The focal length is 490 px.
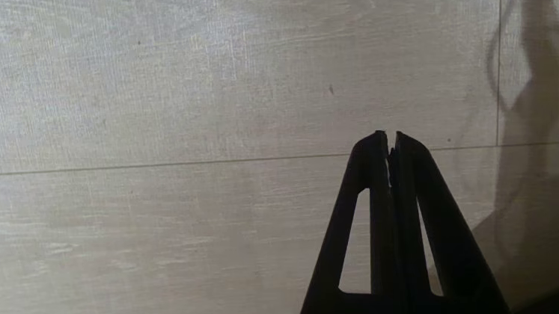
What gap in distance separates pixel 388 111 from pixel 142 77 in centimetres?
23.8

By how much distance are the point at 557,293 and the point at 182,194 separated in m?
0.413

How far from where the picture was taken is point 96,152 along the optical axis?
0.519m

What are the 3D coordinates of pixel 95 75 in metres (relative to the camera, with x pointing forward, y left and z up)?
(0.496, 0.173, 0.078)

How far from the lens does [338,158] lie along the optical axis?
481 mm

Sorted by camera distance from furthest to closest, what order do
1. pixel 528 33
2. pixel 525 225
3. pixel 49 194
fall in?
pixel 49 194
pixel 525 225
pixel 528 33

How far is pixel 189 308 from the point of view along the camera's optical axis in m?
0.555

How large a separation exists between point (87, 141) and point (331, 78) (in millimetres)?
253

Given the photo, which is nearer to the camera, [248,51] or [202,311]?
[248,51]

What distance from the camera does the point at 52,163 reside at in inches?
20.86

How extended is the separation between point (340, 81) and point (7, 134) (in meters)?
0.339

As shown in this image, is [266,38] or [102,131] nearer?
[266,38]

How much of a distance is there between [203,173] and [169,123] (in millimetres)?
59

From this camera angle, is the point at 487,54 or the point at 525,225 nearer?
the point at 487,54

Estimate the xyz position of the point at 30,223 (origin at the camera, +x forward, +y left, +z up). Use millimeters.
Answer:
(554, 260, -71)

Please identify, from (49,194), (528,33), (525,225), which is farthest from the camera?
(49,194)

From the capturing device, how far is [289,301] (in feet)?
1.755

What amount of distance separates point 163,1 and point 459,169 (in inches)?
12.67

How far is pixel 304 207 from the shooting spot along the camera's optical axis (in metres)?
0.501

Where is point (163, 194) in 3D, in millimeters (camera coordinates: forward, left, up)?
(521, 116, -39)

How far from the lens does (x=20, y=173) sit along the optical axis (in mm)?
538

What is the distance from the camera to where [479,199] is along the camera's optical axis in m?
0.472

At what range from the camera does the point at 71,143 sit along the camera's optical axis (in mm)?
520
